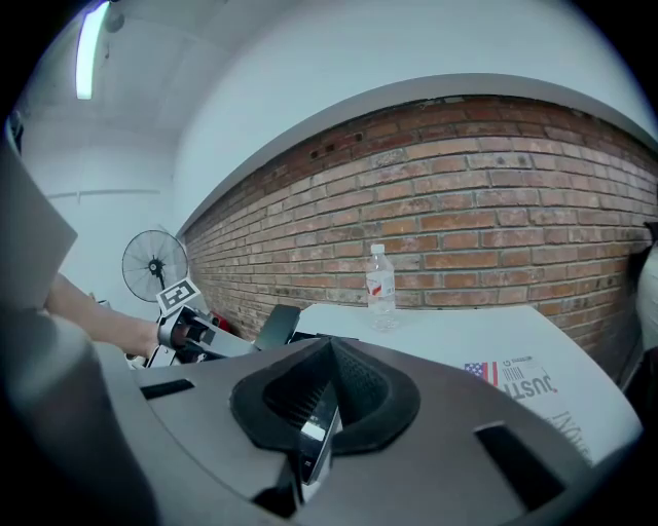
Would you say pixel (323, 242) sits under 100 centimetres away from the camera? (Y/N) Y
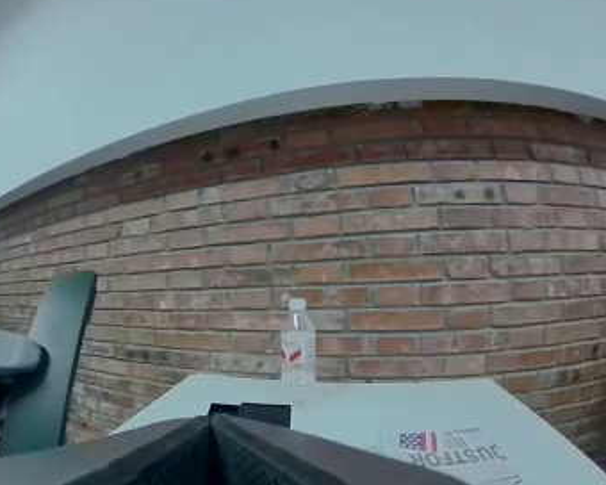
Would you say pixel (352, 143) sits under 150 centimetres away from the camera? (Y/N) Y
